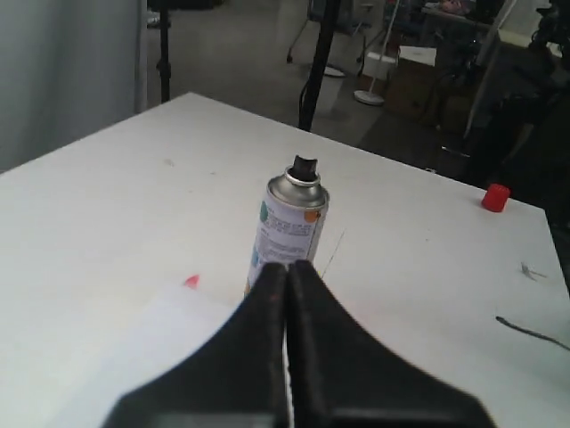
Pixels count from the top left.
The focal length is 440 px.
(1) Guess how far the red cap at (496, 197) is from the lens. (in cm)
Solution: 71.9 cm
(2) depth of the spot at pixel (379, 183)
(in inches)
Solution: 29.2 in
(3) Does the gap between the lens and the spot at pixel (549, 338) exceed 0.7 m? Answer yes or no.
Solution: No
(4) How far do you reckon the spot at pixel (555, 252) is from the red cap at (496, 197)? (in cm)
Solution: 11.8 cm
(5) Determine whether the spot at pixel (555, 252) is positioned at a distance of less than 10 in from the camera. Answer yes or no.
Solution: No
